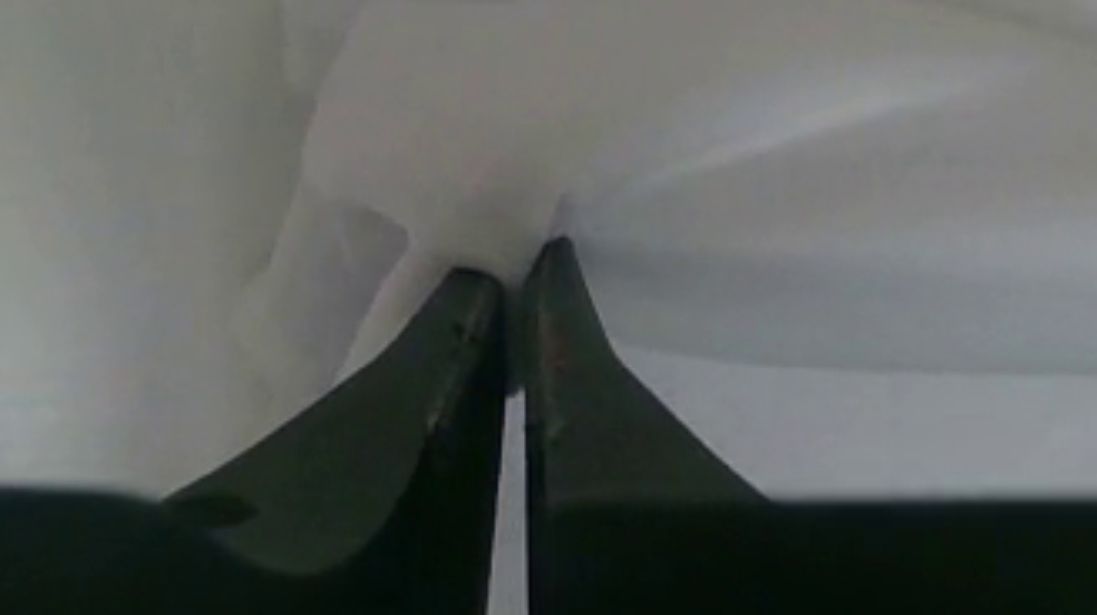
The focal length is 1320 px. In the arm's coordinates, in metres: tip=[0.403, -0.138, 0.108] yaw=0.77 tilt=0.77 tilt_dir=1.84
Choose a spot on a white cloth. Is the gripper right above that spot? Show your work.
White cloth: pixel (908, 198)
Going straight down, the gripper lands at: (461, 215)
Error right in the picture ≈ 0.077 m
Error up in the picture ≈ -0.009 m
Picture right, in the arm's axes = (cos(yaw), sin(yaw)) = (cos(0.77), sin(0.77)) = (0.718, 0.696)
Picture up, in the arm's axes = (-sin(yaw), cos(yaw)) = (-0.696, 0.718)
Move = error right * picture right + error up * picture up = 0.077 * (0.718, 0.696) + (-0.009) * (-0.696, 0.718) = (0.062, 0.047) m
New position = tip + move = (0.403, -0.138) + (0.062, 0.047) = (0.465, -0.091) m
Length of the move = sqrt(0.062^2 + 0.047^2) = 0.078 m
Lined up (within 0.02 m)? 0.078 >= 0.02, so no
